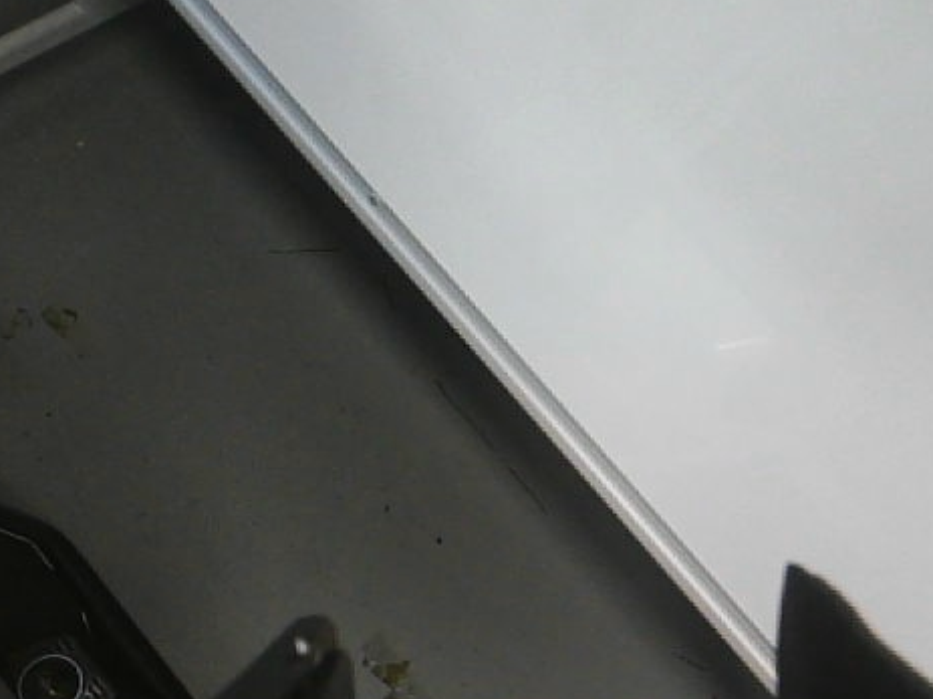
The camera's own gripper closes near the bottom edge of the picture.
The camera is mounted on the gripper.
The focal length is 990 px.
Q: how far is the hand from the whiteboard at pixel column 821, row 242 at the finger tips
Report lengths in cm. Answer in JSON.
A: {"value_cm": 27.3}
